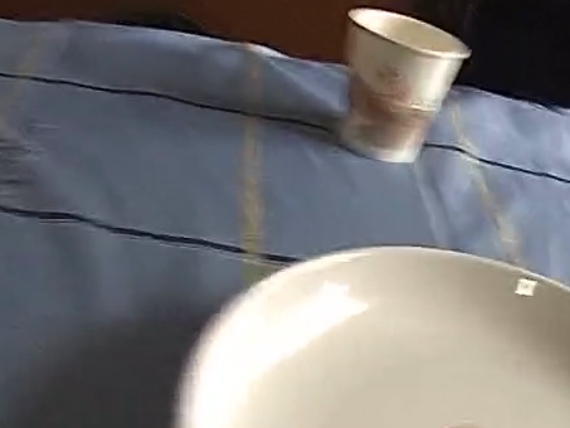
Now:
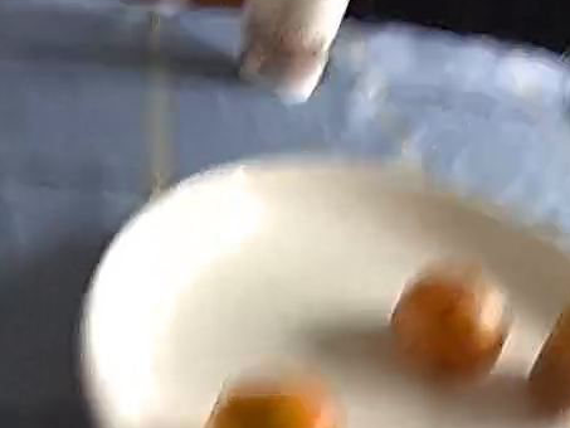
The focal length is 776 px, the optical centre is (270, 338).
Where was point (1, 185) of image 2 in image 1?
[90, 238]
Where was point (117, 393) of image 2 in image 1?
out of view
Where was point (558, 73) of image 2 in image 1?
out of view
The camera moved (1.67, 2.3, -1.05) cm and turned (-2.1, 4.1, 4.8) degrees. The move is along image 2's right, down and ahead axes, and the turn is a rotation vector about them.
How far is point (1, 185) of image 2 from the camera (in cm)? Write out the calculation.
In image 1: (90, 238)
Lens distortion: too large to triangulate
Estimated depth ≈ 35.7 cm
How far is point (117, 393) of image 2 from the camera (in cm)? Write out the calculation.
In image 1: out of view, so can't triangulate
Estimated depth ≈ 23.0 cm
